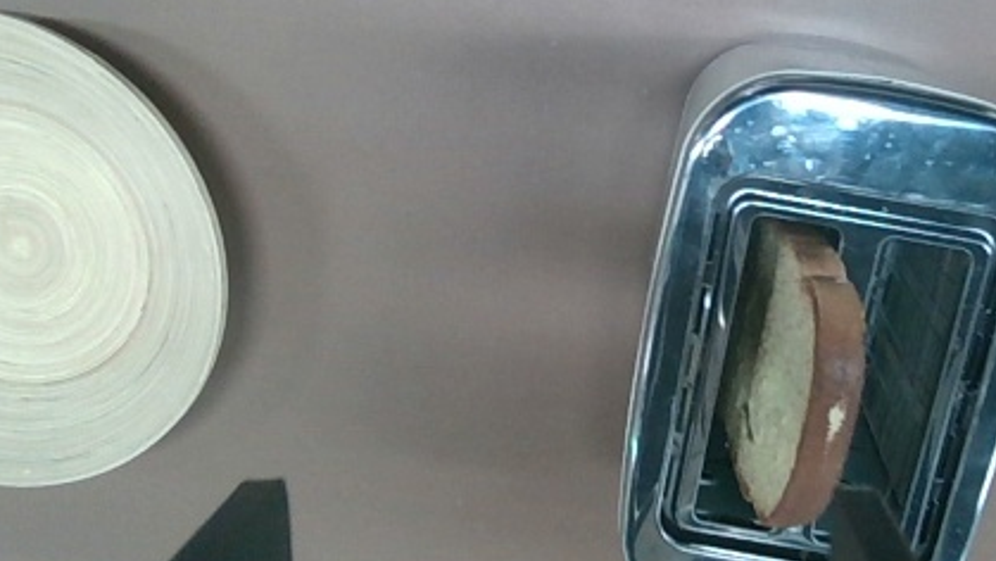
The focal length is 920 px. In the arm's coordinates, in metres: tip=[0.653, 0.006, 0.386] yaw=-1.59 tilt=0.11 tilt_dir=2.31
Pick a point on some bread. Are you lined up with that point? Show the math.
Bread: at (792, 388)
Spot straight below the gripper: (658, 147)
Offset right in the image ≈ 0.057 m
Offset up in the image ≈ -0.055 m
Image right, in the arm's axes = (cos(yaw), sin(yaw)) = (cos(-1.59), sin(-1.59)) = (-0.019, -1.000)
Image up, in the arm's axes = (-sin(yaw), cos(yaw)) = (1.000, -0.019)
Move = offset right × image right + offset up × image up = 0.057 × (-0.019, -1.000) + (-0.055) × (1.000, -0.019) = (-0.056, -0.056) m
New position = tip + move = (0.653, 0.006) + (-0.056, -0.056) = (0.597, -0.050) m
Length of the move = √((-0.056)² + (-0.056)²) = 0.079 m
Lined up (within 0.02 m)? 0.079 ≥ 0.02, so no
